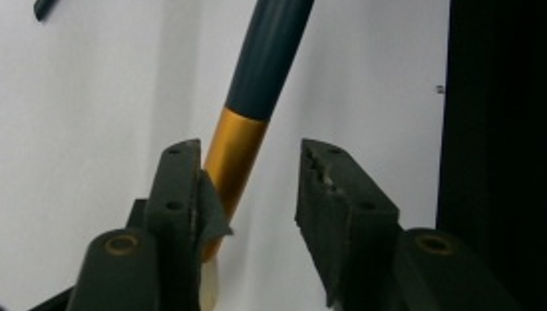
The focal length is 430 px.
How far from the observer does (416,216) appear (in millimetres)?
169

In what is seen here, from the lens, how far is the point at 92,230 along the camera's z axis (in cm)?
16.0

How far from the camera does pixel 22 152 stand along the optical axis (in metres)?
0.159

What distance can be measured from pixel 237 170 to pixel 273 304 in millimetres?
84

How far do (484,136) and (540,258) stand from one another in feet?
0.187

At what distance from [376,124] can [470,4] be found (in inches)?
2.72

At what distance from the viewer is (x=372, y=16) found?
0.171 m

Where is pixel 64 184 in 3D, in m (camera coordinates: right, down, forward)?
(-0.082, 0.011, 0.160)

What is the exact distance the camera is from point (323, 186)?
0.090m

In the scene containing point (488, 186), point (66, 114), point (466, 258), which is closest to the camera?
point (466, 258)

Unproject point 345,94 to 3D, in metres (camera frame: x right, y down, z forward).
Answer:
(0.027, -0.023, 0.169)

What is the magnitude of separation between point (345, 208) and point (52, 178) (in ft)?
0.417

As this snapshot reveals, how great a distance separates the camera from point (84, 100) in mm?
162

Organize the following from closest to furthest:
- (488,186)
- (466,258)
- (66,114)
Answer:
(466,258) → (66,114) → (488,186)

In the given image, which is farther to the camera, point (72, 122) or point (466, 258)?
point (72, 122)

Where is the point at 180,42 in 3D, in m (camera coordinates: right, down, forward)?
(-0.037, -0.044, 0.165)

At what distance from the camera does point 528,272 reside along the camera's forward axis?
0.640 feet

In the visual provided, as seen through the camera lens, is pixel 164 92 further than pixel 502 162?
No

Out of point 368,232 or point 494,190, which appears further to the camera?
point 494,190

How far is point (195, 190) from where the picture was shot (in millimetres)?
82

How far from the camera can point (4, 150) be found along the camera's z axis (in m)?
0.159

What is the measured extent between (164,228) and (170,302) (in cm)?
1.2

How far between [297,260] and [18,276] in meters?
0.108
